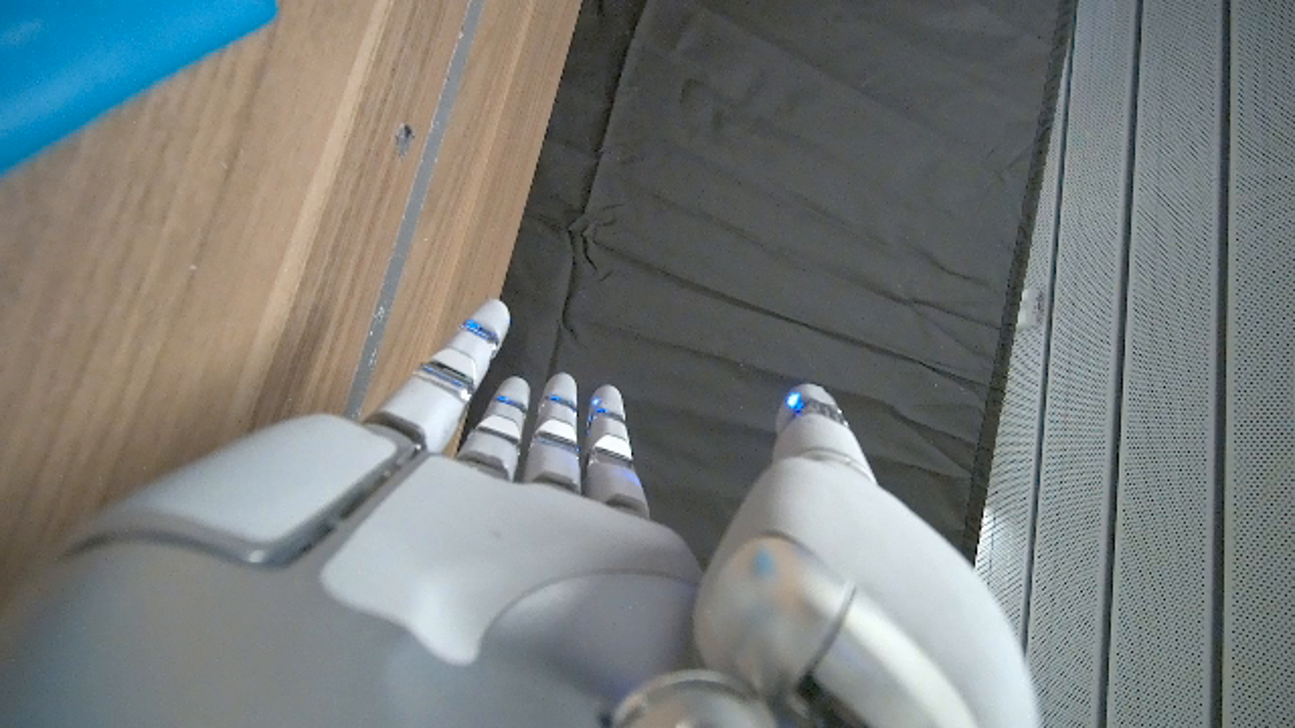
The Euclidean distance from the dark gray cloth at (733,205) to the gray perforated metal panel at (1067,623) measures 1426 millimeters.
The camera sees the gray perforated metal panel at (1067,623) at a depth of 1214 millimeters.
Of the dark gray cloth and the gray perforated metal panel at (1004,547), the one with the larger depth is the gray perforated metal panel.
